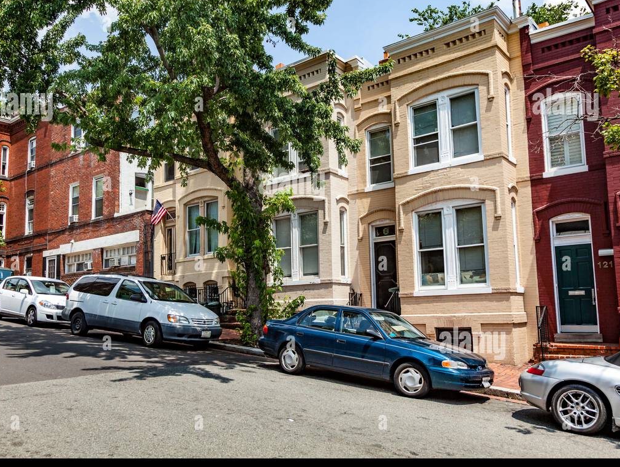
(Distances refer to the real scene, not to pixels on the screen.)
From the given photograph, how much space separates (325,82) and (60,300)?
1093 cm

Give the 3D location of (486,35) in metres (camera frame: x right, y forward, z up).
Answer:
(4.73, 15.14, 5.32)

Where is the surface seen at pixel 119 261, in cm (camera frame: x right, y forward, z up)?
(-856, 2515, -127)

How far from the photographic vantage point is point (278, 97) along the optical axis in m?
12.8

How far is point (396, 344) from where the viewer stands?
1037cm

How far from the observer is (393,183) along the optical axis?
17440 millimetres

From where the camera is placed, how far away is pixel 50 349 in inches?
490

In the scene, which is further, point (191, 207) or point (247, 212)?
point (191, 207)

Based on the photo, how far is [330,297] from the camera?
17.4 meters

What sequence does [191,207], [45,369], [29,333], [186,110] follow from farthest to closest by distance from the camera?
[191,207], [29,333], [186,110], [45,369]

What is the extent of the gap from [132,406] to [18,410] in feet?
4.68

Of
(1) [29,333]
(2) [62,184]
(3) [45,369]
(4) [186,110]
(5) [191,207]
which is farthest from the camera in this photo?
(2) [62,184]

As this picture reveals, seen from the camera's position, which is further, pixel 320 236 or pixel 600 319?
pixel 320 236

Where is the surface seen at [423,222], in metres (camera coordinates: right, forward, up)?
(3.18, 16.00, 0.32)

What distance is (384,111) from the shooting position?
695 inches

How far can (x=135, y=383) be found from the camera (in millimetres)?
9171

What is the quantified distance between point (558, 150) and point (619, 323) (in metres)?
4.52

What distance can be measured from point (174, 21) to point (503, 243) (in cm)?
937

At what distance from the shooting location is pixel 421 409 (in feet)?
29.6

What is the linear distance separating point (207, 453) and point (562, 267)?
1133 centimetres

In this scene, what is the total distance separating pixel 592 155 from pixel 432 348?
726 cm

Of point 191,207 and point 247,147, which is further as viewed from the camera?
point 191,207

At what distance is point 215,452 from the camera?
5.99 m
